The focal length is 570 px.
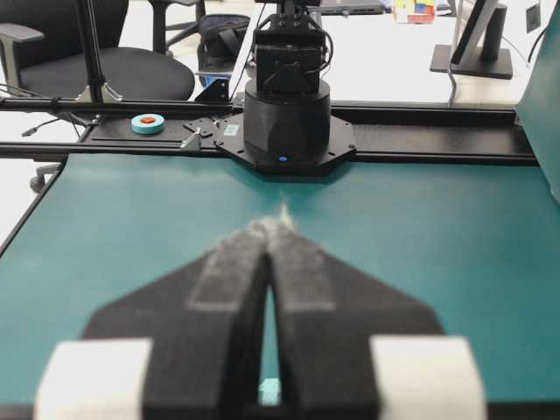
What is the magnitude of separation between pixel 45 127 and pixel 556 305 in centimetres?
78.2

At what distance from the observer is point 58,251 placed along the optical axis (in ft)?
2.06

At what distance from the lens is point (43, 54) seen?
1755 mm

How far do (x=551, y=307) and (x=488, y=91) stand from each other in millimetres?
666

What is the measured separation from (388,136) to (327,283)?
0.81 metres

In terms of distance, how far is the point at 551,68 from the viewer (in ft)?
2.40

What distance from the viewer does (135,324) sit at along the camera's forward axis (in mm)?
85

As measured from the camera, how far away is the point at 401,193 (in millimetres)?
757

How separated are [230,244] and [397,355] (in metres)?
0.06

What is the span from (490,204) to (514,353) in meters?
0.27

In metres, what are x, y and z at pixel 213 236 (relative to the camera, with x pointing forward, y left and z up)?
(0.659, 0.073, -0.022)

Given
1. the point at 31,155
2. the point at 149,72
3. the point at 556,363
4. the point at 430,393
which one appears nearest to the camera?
the point at 430,393

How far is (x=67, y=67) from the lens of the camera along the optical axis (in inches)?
68.26

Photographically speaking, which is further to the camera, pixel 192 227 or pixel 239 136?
pixel 239 136

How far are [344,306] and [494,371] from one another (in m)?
0.47

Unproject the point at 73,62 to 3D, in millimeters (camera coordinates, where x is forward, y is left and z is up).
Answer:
(1775, 632, 485)

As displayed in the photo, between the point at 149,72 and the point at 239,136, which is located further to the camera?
the point at 149,72

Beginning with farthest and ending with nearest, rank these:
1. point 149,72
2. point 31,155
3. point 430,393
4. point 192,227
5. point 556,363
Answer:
point 149,72 → point 31,155 → point 192,227 → point 556,363 → point 430,393

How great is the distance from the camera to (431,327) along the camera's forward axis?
0.268 ft

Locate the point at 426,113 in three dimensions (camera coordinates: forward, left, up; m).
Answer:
(0.929, -0.245, 0.171)

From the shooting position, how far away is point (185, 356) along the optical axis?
82mm

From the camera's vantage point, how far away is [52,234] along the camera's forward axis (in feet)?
2.15

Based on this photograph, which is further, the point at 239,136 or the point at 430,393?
the point at 239,136
